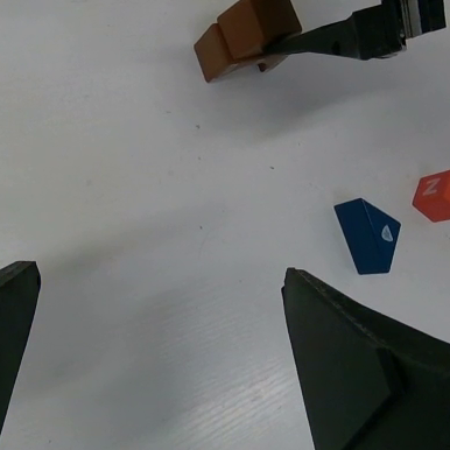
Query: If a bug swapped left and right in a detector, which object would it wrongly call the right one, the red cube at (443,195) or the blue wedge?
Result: the blue wedge
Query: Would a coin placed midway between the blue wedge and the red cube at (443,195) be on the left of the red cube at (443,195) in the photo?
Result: yes
